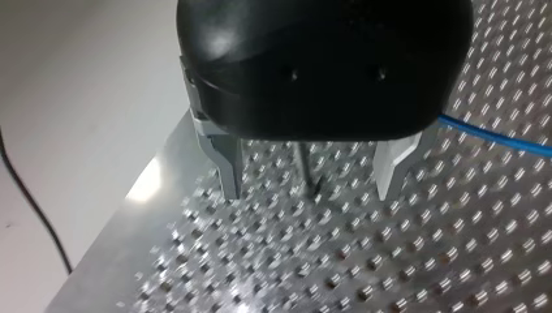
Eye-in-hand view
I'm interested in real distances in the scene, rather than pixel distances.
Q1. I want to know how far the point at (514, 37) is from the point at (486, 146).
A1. I get 12.2 cm.

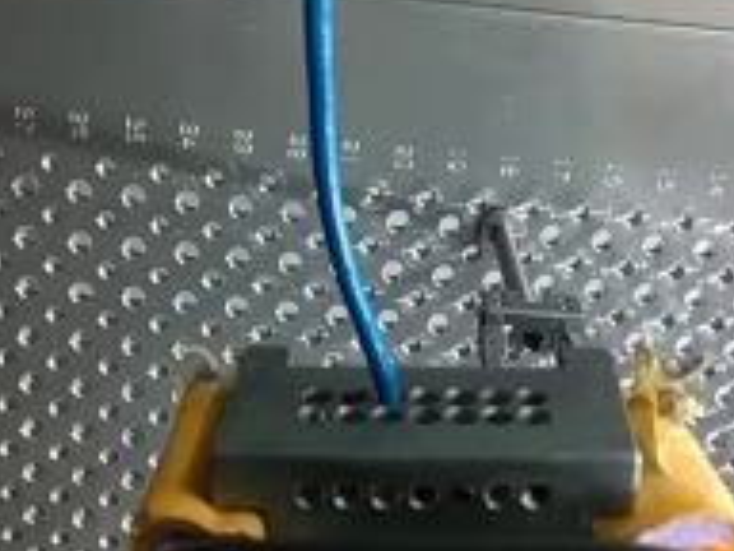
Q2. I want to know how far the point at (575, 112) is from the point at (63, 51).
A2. I get 18.7 cm.

